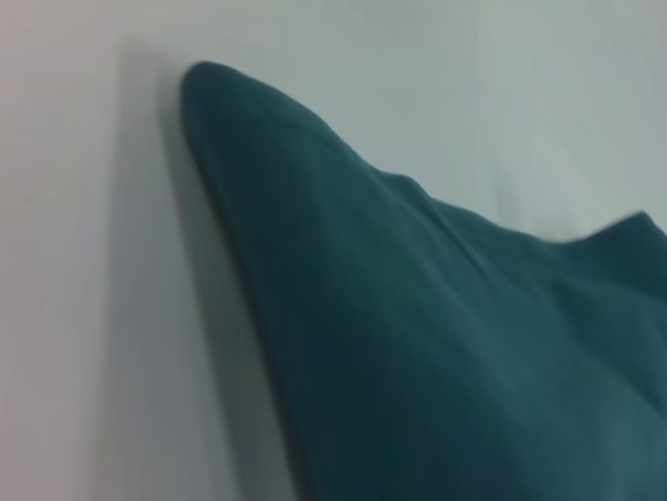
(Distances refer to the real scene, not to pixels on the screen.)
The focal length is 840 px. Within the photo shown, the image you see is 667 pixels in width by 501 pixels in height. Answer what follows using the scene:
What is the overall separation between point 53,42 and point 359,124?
5.35 inches

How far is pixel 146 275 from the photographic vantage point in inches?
8.83

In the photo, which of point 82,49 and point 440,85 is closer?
point 82,49

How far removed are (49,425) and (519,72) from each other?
38.8cm

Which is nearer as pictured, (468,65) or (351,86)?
(351,86)

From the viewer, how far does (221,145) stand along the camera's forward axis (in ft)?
0.820

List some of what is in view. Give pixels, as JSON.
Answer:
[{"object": "shirt", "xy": [517, 380]}]

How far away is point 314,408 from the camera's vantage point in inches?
8.69

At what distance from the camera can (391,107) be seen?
0.366 m

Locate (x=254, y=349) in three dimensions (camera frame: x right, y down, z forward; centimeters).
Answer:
(-2.2, 2.8, 24.0)

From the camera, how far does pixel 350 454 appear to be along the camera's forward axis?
21.2cm

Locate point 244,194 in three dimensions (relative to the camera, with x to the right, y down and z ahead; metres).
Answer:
(-0.025, -0.016, 0.244)

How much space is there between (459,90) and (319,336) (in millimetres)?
238

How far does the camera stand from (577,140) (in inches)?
20.90

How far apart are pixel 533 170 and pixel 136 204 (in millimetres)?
277

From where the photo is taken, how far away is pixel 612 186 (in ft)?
1.779

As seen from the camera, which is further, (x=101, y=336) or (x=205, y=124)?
(x=205, y=124)

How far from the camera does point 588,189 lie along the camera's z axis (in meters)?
0.508
